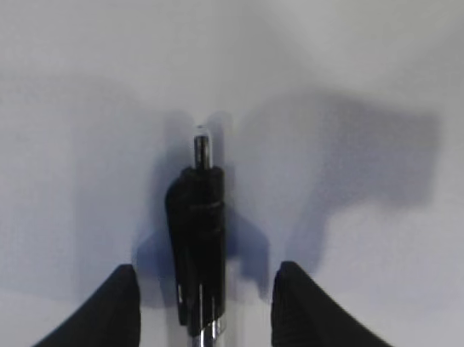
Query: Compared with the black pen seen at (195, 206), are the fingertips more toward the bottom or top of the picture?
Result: bottom
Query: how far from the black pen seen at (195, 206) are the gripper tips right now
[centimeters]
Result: 2.5 cm
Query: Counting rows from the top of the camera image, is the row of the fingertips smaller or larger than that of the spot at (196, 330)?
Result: smaller
